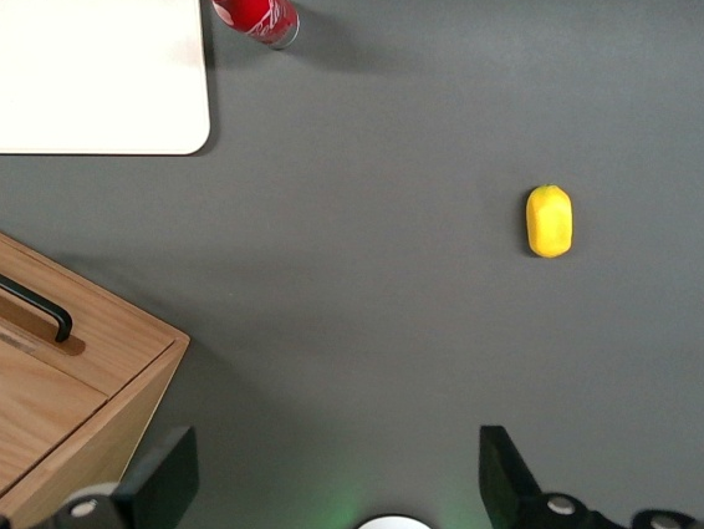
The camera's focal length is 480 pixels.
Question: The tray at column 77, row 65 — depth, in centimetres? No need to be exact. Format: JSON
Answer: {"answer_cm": 56}

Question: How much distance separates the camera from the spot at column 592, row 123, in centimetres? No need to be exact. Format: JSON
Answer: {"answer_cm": 52}

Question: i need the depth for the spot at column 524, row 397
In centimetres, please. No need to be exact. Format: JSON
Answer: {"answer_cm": 63}

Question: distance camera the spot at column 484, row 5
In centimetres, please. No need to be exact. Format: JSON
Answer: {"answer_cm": 50}

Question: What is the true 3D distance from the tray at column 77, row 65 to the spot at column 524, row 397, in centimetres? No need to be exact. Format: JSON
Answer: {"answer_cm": 68}

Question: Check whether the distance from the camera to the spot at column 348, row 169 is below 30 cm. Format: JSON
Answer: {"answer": false}

